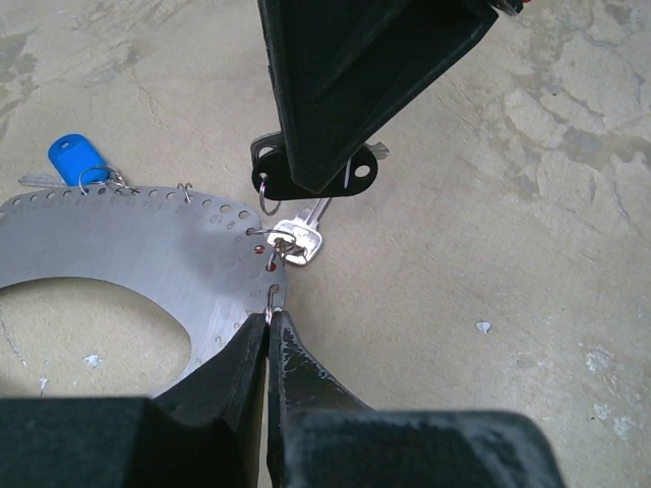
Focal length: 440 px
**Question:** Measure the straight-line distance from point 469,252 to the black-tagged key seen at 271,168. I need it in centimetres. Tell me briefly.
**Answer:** Close to 10.3 centimetres.

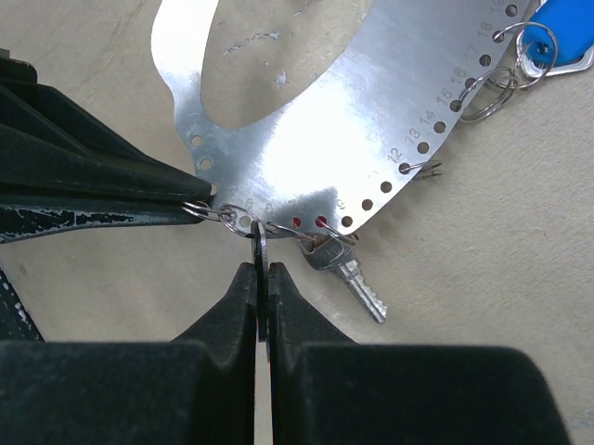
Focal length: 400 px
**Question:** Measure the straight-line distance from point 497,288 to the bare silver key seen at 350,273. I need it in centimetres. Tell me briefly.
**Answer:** Close to 5.8 centimetres.

